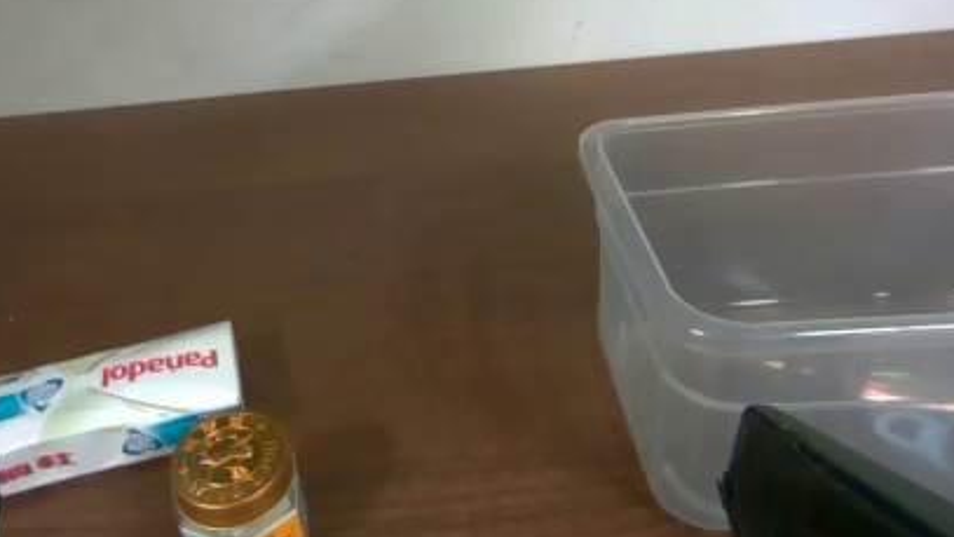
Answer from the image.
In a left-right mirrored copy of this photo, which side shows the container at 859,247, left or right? Left.
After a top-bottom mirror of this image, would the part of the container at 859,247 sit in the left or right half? Right.
